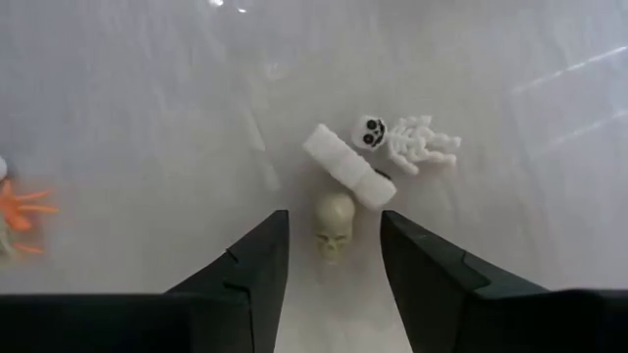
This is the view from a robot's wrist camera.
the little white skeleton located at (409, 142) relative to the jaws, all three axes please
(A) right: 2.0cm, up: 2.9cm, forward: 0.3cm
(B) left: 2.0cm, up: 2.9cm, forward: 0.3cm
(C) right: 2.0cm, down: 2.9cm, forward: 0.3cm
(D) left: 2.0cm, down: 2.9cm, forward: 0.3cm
A
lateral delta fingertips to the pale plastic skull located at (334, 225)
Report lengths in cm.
Left: 0.3cm
